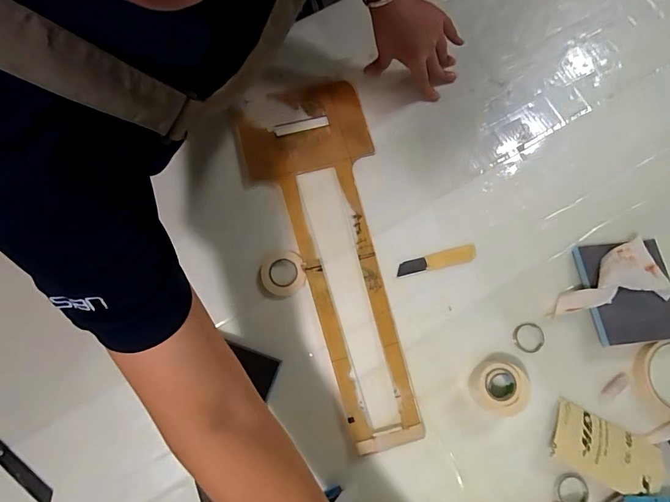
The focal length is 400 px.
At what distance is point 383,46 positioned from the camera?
0.502 metres

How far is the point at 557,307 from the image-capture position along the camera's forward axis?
0.475 meters

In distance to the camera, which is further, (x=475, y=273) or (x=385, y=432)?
(x=475, y=273)

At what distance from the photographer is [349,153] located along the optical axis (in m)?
0.519

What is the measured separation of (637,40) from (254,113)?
56.0 centimetres

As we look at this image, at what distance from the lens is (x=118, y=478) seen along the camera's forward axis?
1.461ft

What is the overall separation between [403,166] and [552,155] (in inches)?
8.03

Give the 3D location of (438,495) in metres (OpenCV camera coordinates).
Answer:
(0.112, 0.265, 0.435)

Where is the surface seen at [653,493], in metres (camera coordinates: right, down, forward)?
(0.342, 0.261, 0.432)

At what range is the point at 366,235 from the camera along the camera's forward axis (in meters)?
0.499

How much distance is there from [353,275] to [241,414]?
227 millimetres

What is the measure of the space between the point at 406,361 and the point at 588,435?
8.32 inches

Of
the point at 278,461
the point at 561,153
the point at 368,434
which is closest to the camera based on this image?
the point at 278,461

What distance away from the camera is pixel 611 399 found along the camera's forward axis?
1.513ft

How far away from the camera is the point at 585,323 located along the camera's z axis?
1.581ft

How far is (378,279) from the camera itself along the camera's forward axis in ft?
1.597

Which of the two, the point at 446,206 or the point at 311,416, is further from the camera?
the point at 446,206

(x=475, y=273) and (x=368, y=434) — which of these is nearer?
(x=368, y=434)

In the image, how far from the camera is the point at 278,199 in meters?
0.511

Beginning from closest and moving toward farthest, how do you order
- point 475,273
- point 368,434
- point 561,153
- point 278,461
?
1. point 278,461
2. point 368,434
3. point 475,273
4. point 561,153

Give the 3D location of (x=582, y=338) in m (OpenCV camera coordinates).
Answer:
(0.295, 0.104, 0.479)

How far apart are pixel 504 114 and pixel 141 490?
0.644 m

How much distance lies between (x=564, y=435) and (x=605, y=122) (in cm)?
41.7
